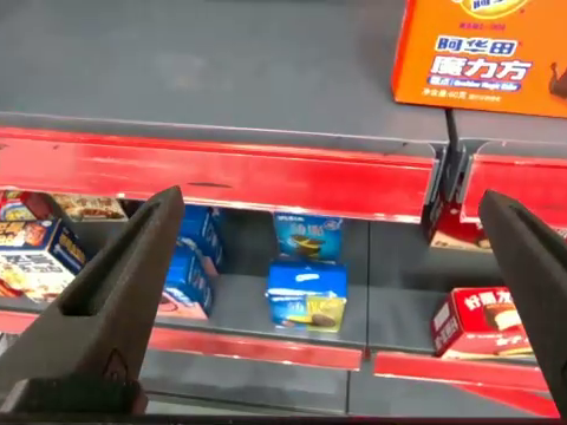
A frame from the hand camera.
(1) How far is it from the point at (228, 57) over to the point at (506, 106) in inches? Roughly is fine.
Solution: 7
(2) How far off is the point at (71, 138) from whoever took this picture in inches? Roughly is fine.
Solution: 9
(3) What is the true 3D distance from the point at (238, 380) to the point at (259, 122) in inches? Roughly is fine.
Solution: 21
(4) Estimate the real-world distance between the point at (307, 308) and the point at (71, 138). (in inches) Roughly is fine.
Solution: 14
